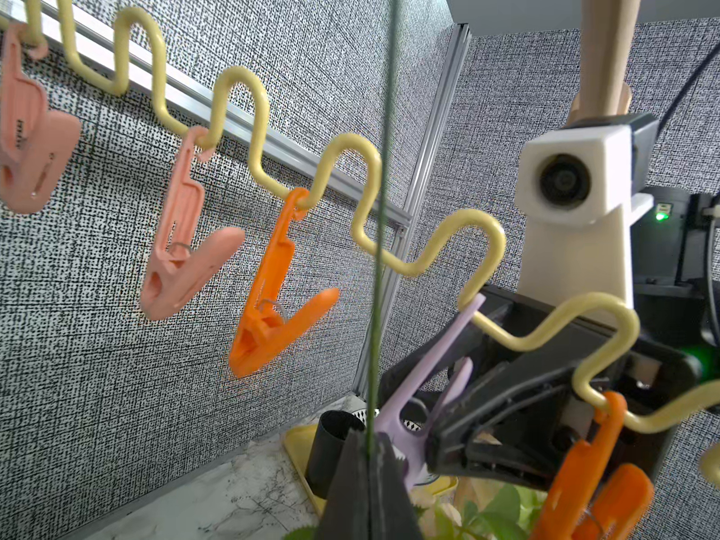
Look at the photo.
The range from the camera to the black cup located at 332,444 is 450 mm.
In this image, the depth of the surface at 356,441 is roughly 86 mm.
The distance between the lens and the surface at 89,289 is 314 mm.
The surface at 110,103 sits 289 mm from the camera.
Of the surface at 178,50 and the surface at 197,319, the more distant from the viewpoint is the surface at 197,319.
Comparing how far the surface at 508,39 and the surface at 223,206 are from the camera, the nearer is the surface at 223,206.
The real-world distance between the black cup located at 332,444 and the surface at 508,39 is approximately 914 mm.
The Euclidean distance from the surface at 178,50 to the surface at 110,103 measures 88 mm.
